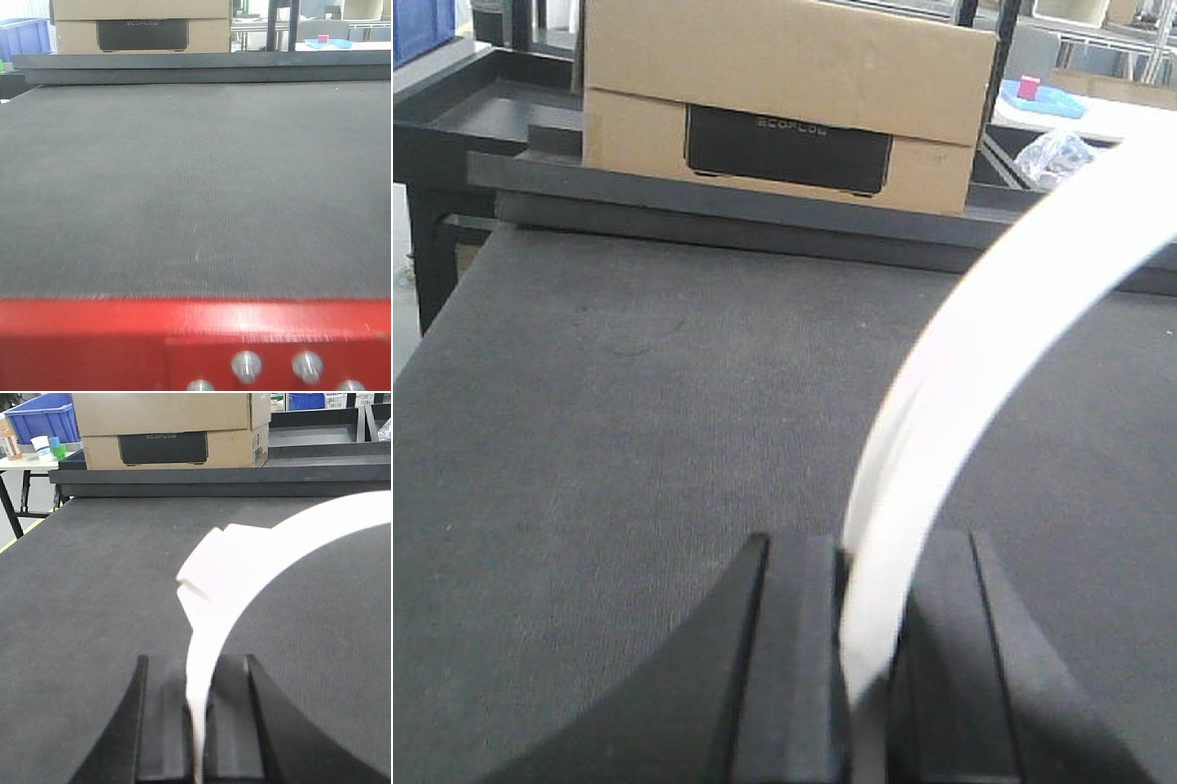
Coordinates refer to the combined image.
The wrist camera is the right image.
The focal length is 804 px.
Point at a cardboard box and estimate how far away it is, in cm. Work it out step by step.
Location: (785, 89)
Endpoints: (584, 71), (980, 119)
Apparent size = √((980 - 584)² + (119 - 71)²) = 399 px
Actual size ≈ 45.2 cm
Distance = focal length · actual size / apparent size = 804 · 45.2 / 399 = 91.1 cm
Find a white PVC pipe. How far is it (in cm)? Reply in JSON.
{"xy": [1003, 309], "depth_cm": 9.0}
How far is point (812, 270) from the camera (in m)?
0.965
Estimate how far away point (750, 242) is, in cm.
98.0
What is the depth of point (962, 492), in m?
0.642
